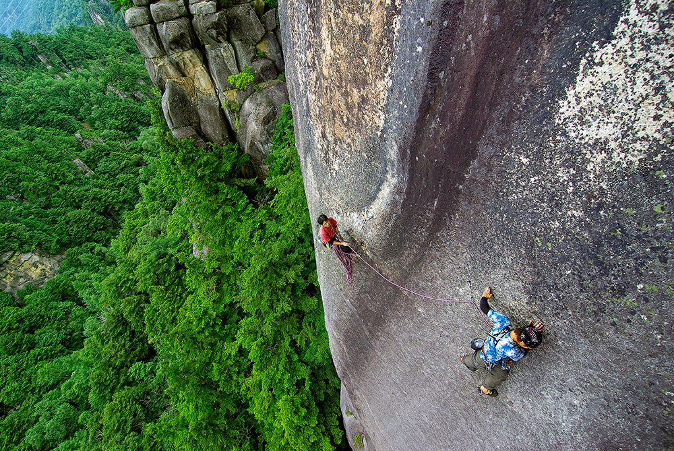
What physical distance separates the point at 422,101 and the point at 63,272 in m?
35.7

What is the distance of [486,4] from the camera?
2.52 meters

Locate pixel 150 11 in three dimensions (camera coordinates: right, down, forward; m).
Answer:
(-5.35, -6.16, 9.07)

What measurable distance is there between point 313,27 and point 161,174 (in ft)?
21.8

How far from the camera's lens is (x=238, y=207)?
845 centimetres

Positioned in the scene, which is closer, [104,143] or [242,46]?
[242,46]

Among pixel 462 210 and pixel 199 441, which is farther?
pixel 199 441

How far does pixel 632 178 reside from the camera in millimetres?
2158

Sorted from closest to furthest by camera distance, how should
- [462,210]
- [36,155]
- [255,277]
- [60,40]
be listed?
1. [462,210]
2. [255,277]
3. [36,155]
4. [60,40]

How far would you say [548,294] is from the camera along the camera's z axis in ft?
9.09

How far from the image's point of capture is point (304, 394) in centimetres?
745

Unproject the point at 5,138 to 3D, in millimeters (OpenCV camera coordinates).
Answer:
(-39697, -10419, 37844)

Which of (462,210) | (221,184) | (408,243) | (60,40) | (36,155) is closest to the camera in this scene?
(462,210)

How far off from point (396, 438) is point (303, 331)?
3.22m

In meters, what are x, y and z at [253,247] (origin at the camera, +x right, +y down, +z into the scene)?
(-2.09, 0.54, 7.85)

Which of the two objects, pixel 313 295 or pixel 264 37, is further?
pixel 264 37

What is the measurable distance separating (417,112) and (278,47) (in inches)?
331

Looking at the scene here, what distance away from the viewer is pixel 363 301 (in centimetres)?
467

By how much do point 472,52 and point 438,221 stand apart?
5.20 feet

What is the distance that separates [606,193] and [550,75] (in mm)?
960

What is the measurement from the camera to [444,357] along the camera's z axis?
3809 millimetres

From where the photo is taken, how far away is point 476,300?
10.8 ft

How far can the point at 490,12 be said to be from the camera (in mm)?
2527
